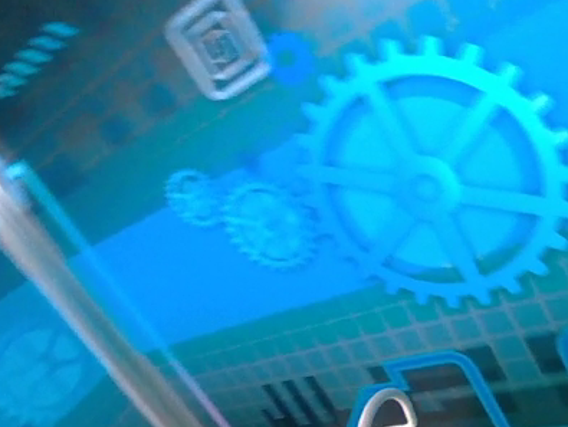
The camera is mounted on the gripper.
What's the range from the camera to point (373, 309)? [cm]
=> ~66 cm
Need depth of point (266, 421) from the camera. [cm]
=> ~88 cm
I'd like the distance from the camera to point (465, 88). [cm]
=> ~49 cm
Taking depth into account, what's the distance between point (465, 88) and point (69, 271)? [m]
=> ~0.69 m
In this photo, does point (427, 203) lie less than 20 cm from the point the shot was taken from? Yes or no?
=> no
